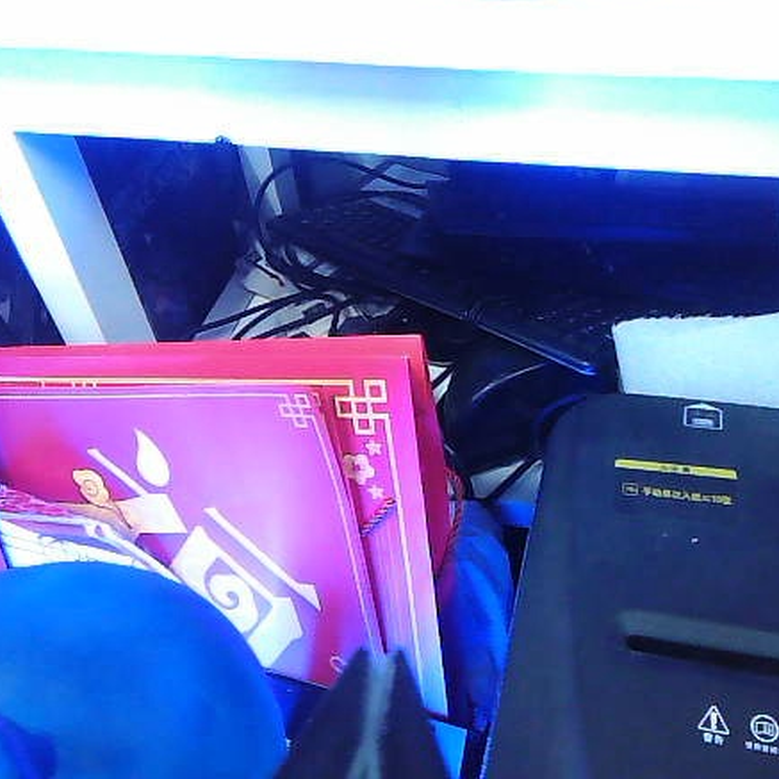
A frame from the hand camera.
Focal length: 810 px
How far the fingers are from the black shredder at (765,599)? 37.2 centimetres
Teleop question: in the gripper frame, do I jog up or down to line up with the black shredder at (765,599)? down
